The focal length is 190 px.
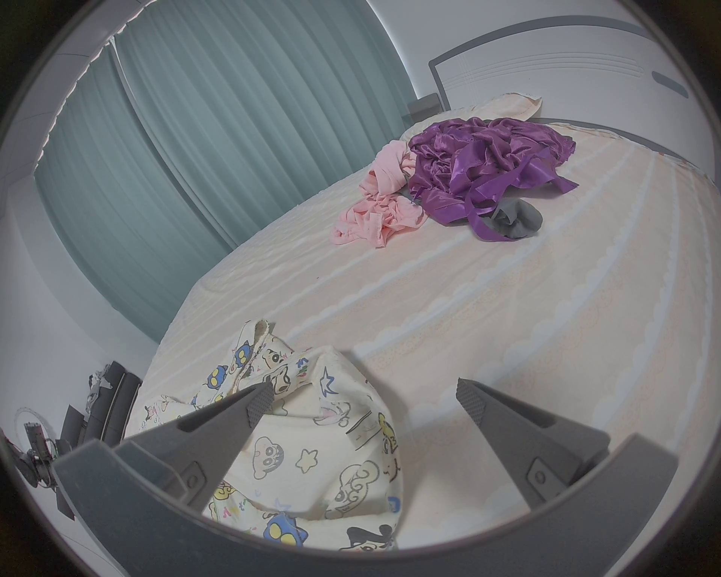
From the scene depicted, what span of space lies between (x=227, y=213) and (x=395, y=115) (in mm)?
1444

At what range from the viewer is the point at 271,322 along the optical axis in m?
0.29

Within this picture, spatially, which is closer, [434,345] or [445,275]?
[434,345]

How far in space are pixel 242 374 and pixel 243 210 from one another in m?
1.36

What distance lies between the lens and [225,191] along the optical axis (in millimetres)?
1081

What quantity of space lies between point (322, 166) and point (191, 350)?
4.282 feet

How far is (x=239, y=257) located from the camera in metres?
0.79

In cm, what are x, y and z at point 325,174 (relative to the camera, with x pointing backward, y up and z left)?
(-123.7, 80.0, 24.7)

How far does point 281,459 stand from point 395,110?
183.5cm

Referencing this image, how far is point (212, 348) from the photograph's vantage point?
0.33 meters

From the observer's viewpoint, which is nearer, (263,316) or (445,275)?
(445,275)

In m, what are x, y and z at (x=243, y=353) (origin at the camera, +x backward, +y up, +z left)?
(-0.245, -0.092, 0.166)

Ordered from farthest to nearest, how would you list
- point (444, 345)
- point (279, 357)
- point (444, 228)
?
point (444, 228), point (279, 357), point (444, 345)

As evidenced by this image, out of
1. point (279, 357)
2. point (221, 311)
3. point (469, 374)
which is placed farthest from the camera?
point (221, 311)

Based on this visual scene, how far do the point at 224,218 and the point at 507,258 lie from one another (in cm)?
157.4

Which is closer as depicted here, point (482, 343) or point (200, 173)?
point (482, 343)

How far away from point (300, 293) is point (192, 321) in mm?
528

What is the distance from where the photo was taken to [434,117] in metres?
0.83

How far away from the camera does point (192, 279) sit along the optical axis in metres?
1.36

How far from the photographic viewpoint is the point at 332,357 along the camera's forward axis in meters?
0.15

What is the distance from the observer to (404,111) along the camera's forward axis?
3.779 feet

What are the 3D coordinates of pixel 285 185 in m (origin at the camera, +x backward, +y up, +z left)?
(-1.196, 0.711, 0.514)

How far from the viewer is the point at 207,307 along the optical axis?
0.54 m
